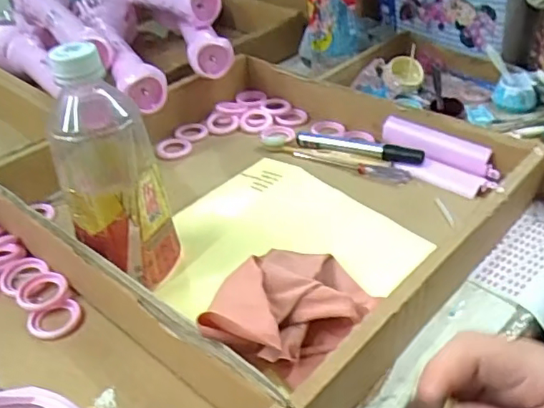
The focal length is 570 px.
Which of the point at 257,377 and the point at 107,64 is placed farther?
the point at 107,64

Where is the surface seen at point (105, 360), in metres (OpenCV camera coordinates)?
(-0.114, 0.107, 0.388)

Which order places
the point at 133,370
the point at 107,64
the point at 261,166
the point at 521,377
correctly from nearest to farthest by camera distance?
1. the point at 521,377
2. the point at 133,370
3. the point at 261,166
4. the point at 107,64

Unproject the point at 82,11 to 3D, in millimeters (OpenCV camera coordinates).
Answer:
(-249, -253, 747)

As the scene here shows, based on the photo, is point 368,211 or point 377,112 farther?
point 377,112

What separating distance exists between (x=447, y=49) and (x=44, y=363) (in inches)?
23.10

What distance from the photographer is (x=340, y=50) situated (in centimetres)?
69.3

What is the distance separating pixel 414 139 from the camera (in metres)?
0.572

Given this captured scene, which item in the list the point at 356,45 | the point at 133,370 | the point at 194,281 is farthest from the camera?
the point at 356,45

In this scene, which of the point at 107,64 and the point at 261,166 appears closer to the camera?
the point at 261,166

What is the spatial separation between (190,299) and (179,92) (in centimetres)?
27.4

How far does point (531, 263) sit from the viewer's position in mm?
455

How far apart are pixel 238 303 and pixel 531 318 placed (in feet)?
0.710

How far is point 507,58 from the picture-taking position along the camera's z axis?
0.676 metres

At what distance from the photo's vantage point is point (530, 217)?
1.647 feet

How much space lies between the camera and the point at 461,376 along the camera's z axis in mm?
244

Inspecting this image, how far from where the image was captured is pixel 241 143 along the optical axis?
0.626 m

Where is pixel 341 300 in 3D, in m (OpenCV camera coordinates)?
(0.046, 0.064, 0.375)

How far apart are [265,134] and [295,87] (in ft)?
0.236

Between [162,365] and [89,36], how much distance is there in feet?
1.268

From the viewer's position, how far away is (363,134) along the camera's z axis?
2.031 feet

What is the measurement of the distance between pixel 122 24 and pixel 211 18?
16.7 centimetres

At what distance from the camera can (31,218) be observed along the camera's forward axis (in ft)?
1.444
